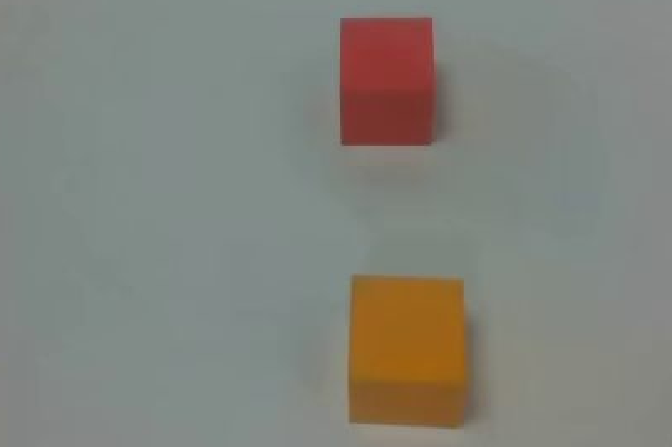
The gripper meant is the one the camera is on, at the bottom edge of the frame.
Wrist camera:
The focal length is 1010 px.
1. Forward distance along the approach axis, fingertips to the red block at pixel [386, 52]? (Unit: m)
0.313 meters
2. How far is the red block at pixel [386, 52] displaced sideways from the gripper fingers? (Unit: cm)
right 4.4 centimeters
